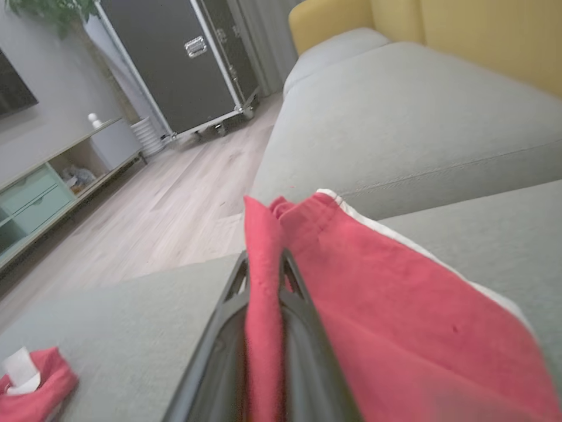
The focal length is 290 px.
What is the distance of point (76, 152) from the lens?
2330 mm

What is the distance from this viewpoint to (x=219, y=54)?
223.0cm

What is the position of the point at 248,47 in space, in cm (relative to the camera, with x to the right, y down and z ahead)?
(-34.0, -167.4, 307.7)

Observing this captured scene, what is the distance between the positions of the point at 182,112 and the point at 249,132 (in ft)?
2.106

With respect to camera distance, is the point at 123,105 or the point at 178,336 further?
the point at 123,105

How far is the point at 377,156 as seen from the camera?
48.8 centimetres

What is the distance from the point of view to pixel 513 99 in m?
0.496

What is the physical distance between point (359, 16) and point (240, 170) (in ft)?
4.901

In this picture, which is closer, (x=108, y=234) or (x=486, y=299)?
(x=486, y=299)

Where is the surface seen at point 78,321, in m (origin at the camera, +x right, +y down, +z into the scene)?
(-0.278, 0.151, 0.363)

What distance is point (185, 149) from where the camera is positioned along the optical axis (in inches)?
106.92

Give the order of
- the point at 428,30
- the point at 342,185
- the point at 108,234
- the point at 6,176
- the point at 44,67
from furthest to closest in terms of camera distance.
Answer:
the point at 44,67, the point at 6,176, the point at 108,234, the point at 428,30, the point at 342,185

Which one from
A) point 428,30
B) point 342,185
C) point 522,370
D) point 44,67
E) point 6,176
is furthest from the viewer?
point 44,67

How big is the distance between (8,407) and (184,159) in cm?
237.6

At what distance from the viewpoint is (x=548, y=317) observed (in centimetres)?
17.8

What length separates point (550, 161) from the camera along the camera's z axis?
0.410 metres

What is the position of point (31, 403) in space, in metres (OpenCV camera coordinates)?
(-0.222, 0.170, 0.221)

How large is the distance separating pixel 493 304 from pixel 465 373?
54mm

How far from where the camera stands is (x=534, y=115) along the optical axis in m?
0.448

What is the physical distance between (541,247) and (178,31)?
253.8 centimetres

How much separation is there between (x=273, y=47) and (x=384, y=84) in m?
2.759

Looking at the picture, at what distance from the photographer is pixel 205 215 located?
1381mm

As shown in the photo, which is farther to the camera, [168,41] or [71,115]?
[71,115]
